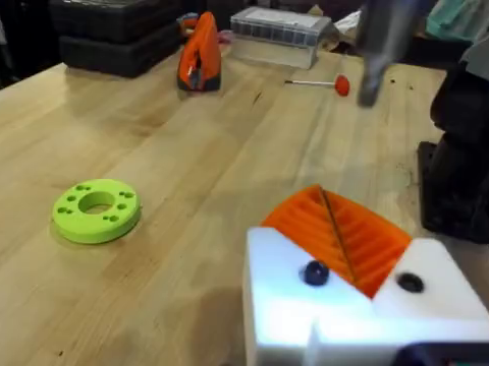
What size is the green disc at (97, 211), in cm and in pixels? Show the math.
Real span ≈ 8.7 cm
Edge pixels: (53, 220), (139, 203)
Span in pixels = √((139 − 53)² + (220 − 203)²) = 88 px
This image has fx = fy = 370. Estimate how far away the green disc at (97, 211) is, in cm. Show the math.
Depth = focal length × real span / span in pixels = 370 × 8.7 / 88 = 36.6 cm
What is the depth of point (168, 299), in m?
0.33
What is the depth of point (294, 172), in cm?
50.1
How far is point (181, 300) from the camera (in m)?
0.33
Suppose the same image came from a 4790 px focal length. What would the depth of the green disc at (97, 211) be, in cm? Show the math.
Depth = focal length × real span / span in pixels = 4790 × 8.7 / 88 = 473.6 cm
